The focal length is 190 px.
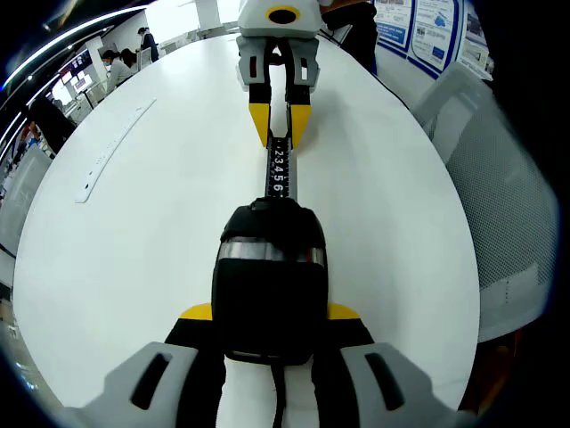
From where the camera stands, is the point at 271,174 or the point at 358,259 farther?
the point at 271,174

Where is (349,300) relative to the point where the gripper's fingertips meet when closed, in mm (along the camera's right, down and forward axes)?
(52, 3, 21)

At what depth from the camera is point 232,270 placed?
0.078 metres

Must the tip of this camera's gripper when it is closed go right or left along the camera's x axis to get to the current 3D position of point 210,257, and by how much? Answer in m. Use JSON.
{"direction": "left", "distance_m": 0.062}

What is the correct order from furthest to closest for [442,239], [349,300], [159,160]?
[159,160]
[442,239]
[349,300]

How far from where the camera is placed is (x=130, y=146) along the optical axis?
23.3 centimetres

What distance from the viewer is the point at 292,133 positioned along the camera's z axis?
18.3 centimetres

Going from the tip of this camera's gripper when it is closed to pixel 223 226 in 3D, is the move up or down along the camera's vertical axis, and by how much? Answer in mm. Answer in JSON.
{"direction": "up", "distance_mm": 56}

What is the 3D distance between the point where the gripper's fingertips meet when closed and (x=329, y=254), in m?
0.063

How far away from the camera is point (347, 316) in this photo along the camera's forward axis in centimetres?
8.6

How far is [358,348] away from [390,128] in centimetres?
31.6

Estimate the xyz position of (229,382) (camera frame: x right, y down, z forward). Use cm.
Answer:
(-3.9, 12.3, 10.4)

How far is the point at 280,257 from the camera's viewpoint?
0.078 meters

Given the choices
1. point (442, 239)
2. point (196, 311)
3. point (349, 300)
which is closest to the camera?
point (196, 311)

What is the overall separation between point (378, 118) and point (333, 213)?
0.227 m

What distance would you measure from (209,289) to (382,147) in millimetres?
267

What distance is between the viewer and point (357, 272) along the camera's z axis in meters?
0.147

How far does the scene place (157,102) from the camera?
0.310 metres

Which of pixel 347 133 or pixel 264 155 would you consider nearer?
pixel 264 155

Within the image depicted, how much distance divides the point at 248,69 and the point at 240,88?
0.189m

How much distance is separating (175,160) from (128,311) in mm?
184

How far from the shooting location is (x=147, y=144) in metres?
0.229

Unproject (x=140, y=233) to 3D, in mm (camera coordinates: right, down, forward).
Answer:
(-147, 10, 161)

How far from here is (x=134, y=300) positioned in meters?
0.128

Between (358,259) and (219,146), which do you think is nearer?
(358,259)

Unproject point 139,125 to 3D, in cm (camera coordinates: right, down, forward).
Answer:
(-28.5, -19.9, 26.7)

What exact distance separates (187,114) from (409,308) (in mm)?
406
